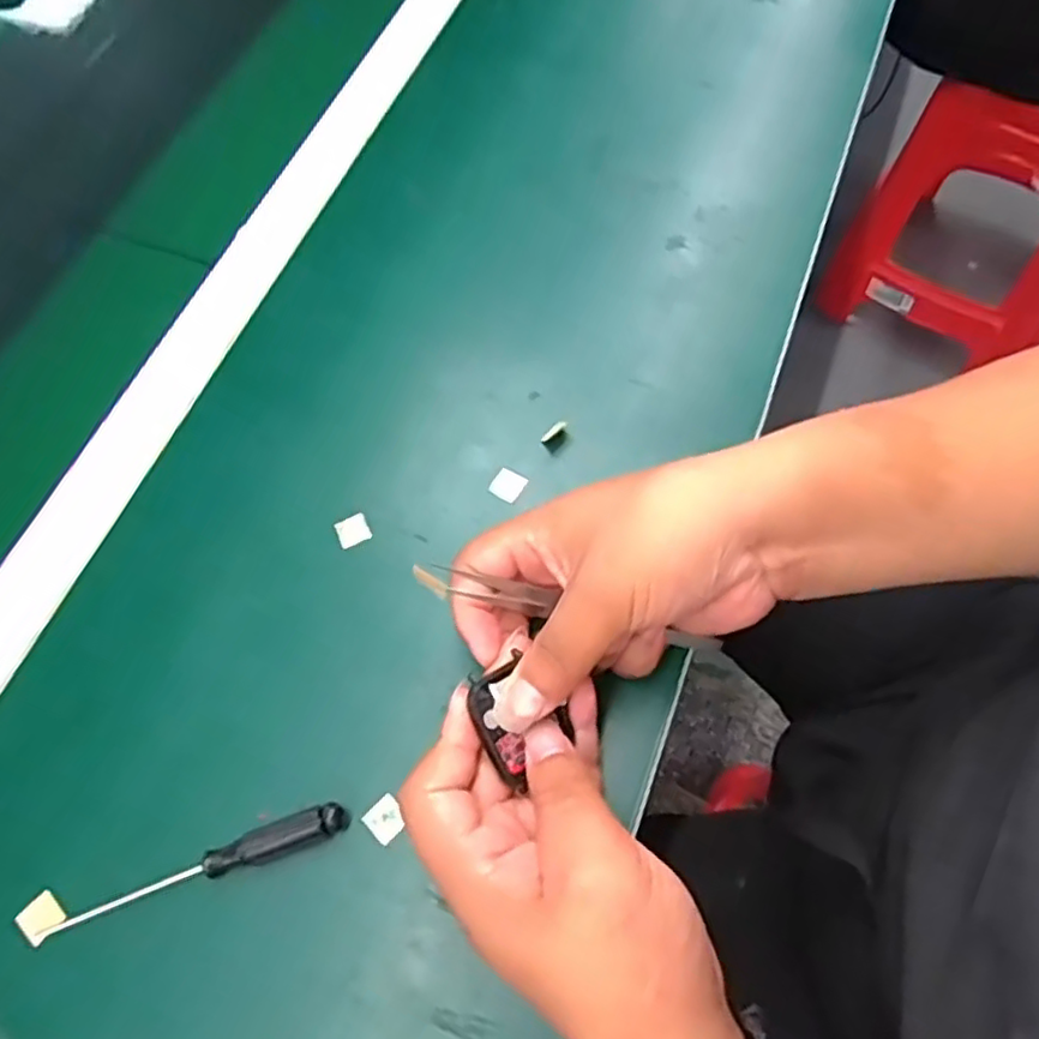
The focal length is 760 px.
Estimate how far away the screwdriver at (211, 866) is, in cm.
31.5
